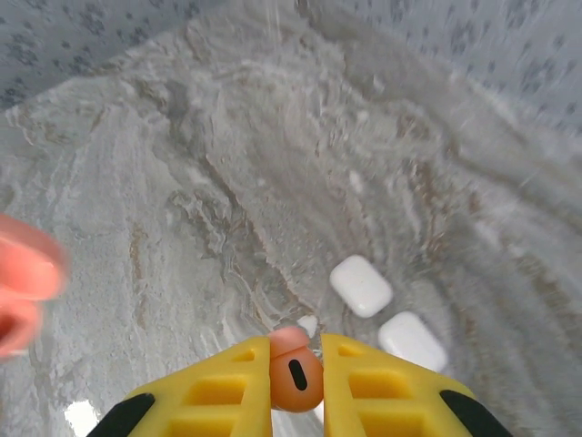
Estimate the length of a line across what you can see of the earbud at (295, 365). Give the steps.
Real size ≈ 2.0 cm
Endpoints: (294, 327), (297, 411)
Size in the image = √((297 - 294)² + (411 - 327)²) = 84 px
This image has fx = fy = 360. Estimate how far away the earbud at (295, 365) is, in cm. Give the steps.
Distance = focal length × real size / size in the image = 360 × 2.0 / 84 = 8.6 cm
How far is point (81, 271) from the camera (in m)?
0.383
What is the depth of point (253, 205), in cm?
41.7
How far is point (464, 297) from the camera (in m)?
0.353
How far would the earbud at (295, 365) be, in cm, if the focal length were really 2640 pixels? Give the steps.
Distance = focal length × real size / size in the image = 2640 × 2.0 / 84 = 62.9 cm
